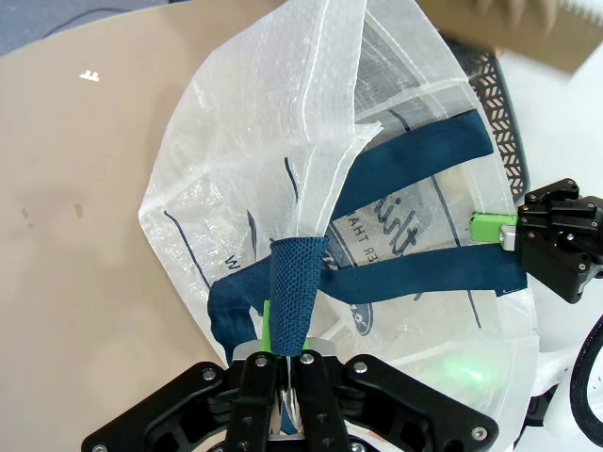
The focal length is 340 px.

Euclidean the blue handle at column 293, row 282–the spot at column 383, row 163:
5.7 inches
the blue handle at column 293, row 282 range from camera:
4.4 inches
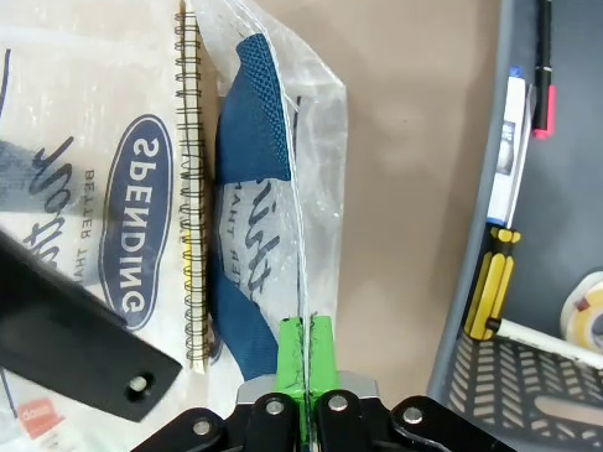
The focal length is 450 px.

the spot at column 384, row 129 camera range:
12.9 inches
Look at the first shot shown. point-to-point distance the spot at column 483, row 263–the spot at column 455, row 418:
7.6 inches
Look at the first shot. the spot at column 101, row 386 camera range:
11.3 inches
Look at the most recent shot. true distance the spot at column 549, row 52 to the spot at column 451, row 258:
6.6 inches
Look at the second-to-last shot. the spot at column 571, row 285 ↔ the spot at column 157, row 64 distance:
16.4 inches
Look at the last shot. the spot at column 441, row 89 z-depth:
12.3 inches
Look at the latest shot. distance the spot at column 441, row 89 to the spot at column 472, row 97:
0.9 inches
